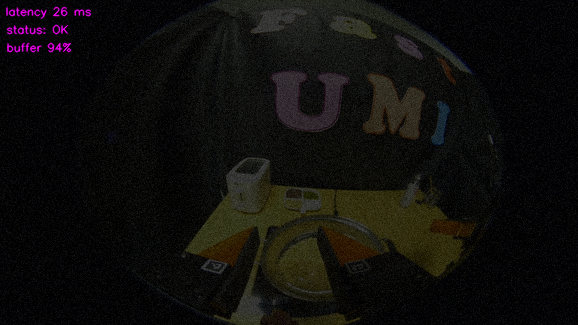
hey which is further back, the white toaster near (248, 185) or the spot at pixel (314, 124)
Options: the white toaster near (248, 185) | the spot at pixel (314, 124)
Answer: the spot at pixel (314, 124)
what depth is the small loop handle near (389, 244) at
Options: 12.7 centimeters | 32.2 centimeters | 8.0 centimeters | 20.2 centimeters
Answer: 32.2 centimeters
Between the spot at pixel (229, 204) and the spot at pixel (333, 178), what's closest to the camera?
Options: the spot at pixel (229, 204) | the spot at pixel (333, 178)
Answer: the spot at pixel (229, 204)
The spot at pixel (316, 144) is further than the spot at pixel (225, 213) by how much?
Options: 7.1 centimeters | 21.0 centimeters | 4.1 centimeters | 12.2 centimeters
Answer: 12.2 centimeters
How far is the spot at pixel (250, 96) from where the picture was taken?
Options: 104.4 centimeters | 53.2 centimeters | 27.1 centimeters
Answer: 53.2 centimeters
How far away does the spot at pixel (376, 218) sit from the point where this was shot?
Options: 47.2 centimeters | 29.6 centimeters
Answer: 47.2 centimeters
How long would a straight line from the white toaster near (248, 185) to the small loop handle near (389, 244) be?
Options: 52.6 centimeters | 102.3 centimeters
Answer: 52.6 centimeters
